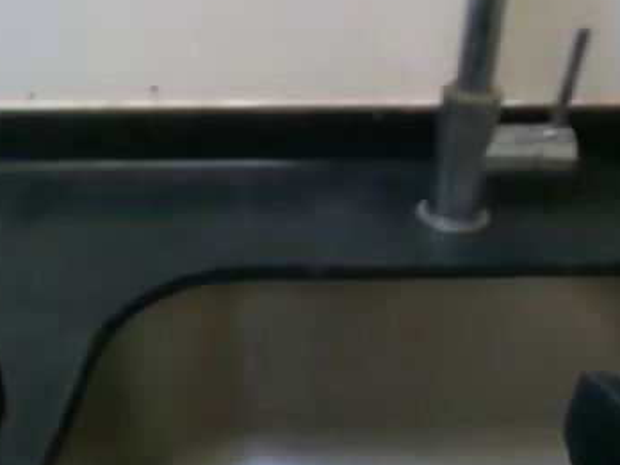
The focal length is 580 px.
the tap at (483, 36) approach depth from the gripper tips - 34.0 centimetres
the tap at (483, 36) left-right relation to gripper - right
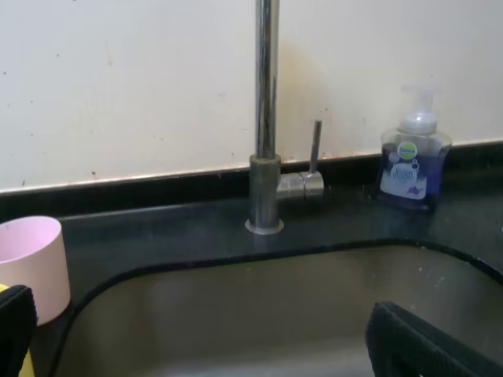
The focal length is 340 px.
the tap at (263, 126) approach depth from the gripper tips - 36.5 centimetres
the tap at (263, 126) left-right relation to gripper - right
